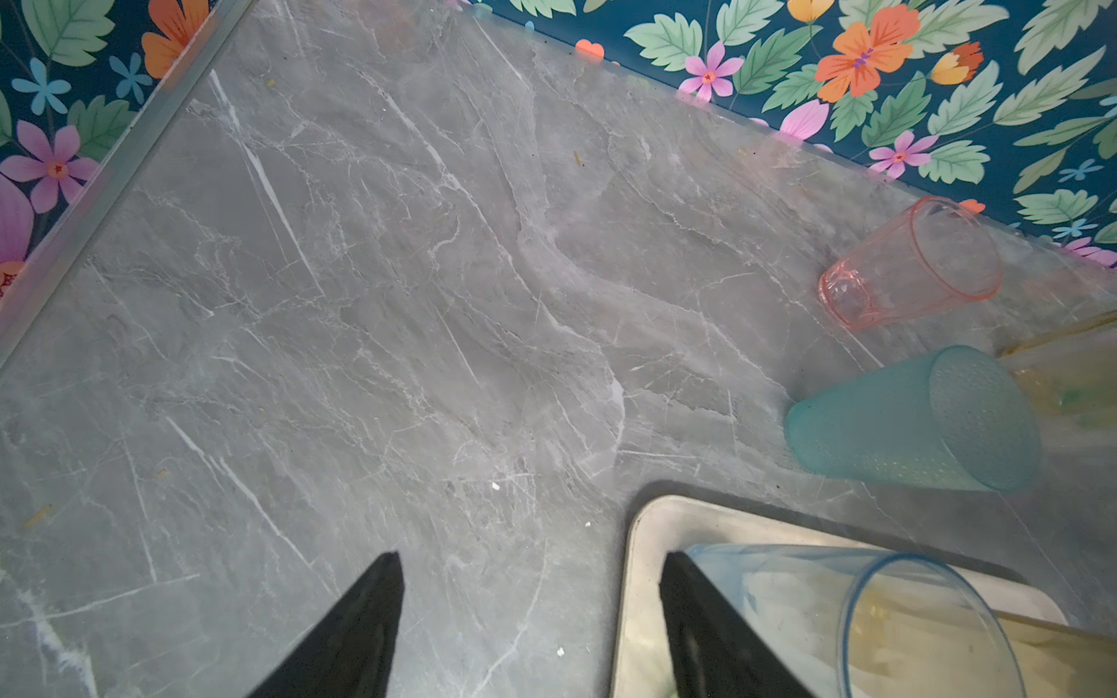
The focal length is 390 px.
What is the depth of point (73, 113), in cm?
30.1
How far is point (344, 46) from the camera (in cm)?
34.9
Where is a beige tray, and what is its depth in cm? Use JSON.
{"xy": [676, 522], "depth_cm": 28.6}
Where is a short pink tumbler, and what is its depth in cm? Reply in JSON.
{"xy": [925, 265], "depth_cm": 28.7}
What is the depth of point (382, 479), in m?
0.259
